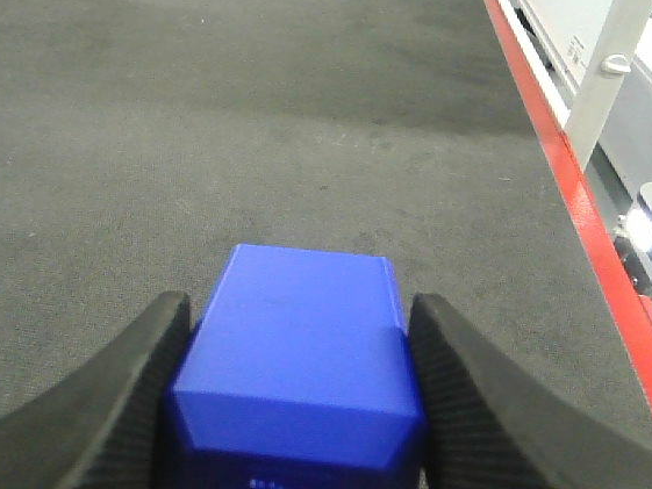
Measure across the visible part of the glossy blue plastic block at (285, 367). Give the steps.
Real size ≈ 4.1 cm
Edges: (181, 367), (410, 367)
Apparent size = 410 − 181 = 229 px
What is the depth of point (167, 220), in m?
0.502
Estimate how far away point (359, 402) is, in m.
0.092
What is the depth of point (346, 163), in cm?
59.6
